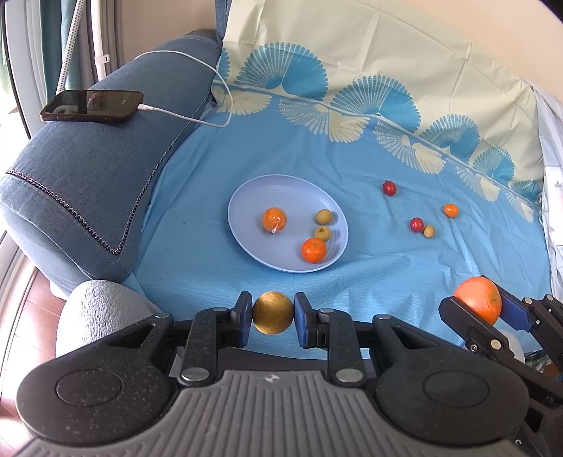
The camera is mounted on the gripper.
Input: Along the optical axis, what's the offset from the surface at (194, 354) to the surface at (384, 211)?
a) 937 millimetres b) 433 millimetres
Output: b)
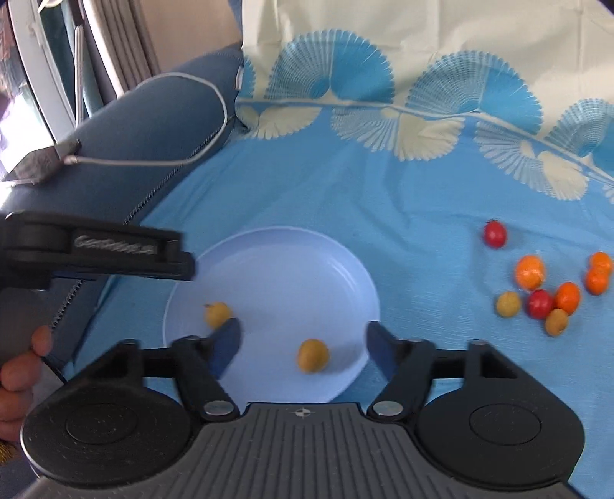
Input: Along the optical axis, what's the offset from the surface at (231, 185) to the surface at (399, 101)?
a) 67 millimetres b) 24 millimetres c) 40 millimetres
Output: a)
